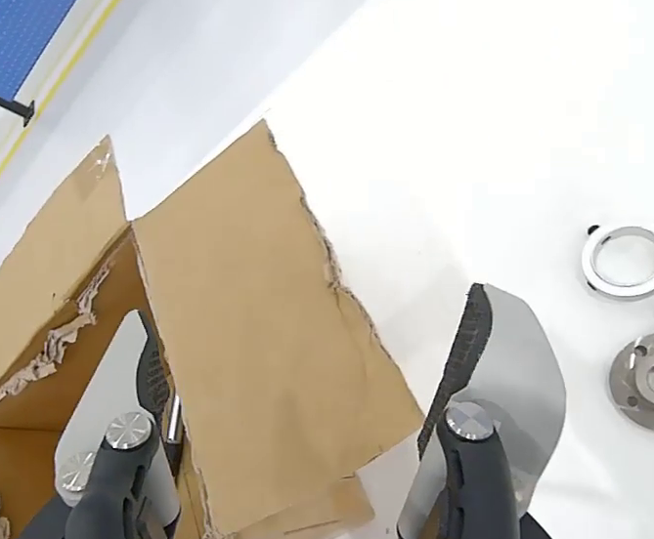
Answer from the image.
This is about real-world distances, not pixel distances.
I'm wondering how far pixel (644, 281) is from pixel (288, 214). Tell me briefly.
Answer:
I'd say 0.219 meters.
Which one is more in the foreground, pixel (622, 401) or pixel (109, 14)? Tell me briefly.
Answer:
Pixel (622, 401) is nearer.
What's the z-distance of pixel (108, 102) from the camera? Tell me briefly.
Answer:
Depth: 2.281 meters.
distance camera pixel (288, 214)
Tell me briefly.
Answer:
The camera is 0.273 meters from pixel (288, 214).
